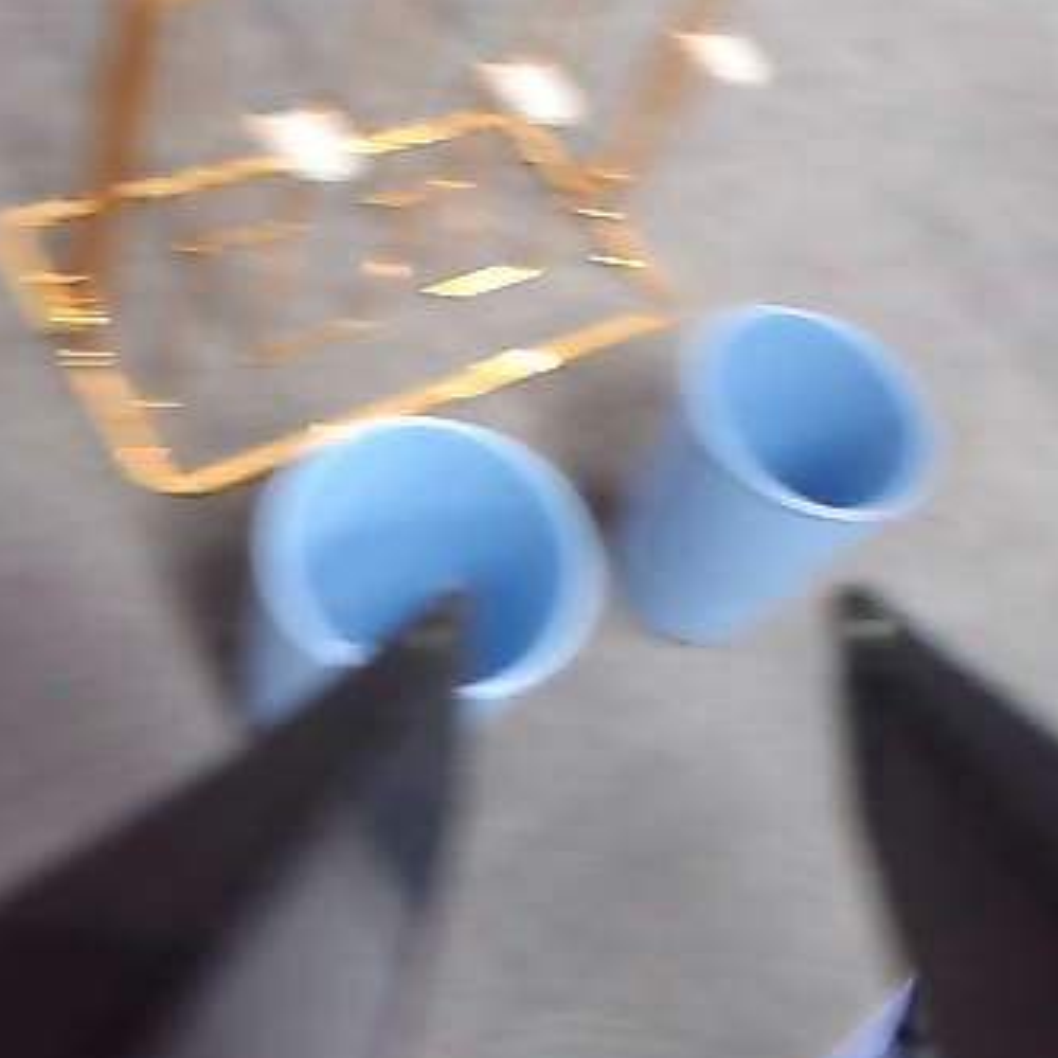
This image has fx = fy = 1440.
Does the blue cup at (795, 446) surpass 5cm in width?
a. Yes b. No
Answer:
a
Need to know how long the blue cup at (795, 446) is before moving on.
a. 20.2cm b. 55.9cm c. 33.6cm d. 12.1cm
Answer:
d
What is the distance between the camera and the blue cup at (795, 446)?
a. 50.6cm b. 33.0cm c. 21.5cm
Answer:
a
